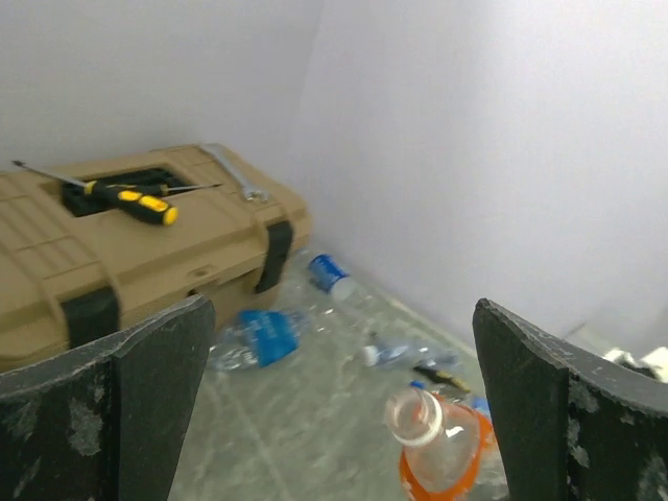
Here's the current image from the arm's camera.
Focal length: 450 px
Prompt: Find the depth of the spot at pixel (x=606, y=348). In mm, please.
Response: approx. 304 millimeters

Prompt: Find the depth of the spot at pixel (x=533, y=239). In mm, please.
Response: approx. 759 millimeters

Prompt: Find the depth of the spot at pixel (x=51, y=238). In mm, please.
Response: approx. 456 millimeters

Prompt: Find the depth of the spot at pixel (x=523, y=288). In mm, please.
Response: approx. 796 millimeters

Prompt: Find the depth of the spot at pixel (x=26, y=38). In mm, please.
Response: approx. 493 millimeters

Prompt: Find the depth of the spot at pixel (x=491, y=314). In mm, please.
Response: approx. 128 millimeters

